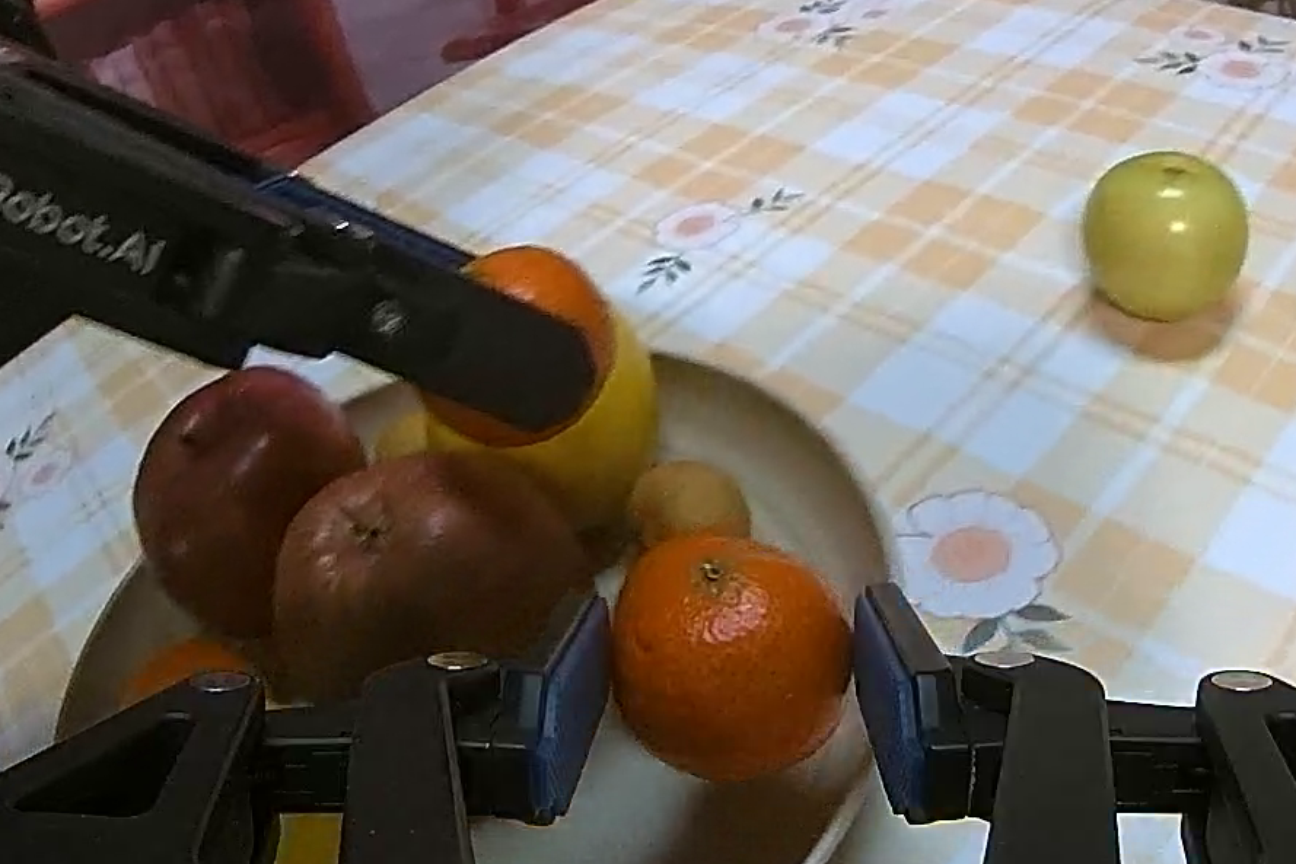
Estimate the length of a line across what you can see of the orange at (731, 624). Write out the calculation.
Physical size ≈ 3.3 cm
Edges: (731, 538), (731, 780)
Apparent size = 780 - 538 = 242 px
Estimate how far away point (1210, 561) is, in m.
0.22
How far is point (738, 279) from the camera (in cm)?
34.5
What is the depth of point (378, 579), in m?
0.19
